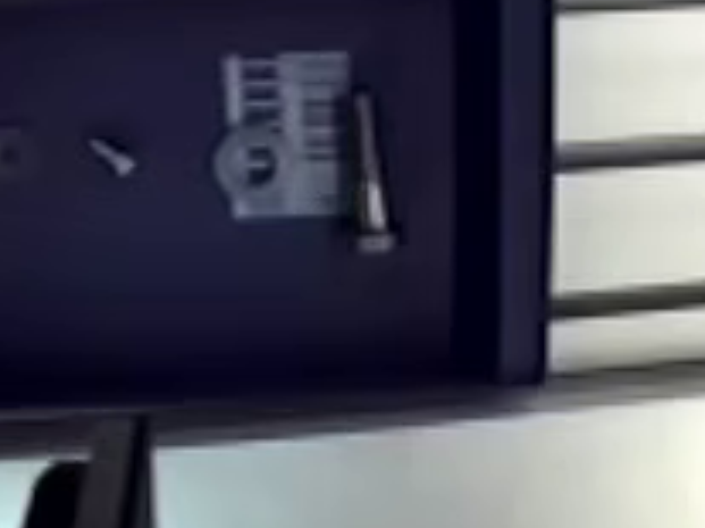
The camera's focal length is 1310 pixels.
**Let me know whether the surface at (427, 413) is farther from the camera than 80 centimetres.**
No

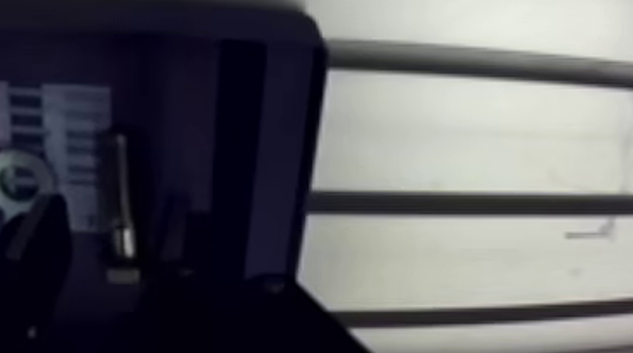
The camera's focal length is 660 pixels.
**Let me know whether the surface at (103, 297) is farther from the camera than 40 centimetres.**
No

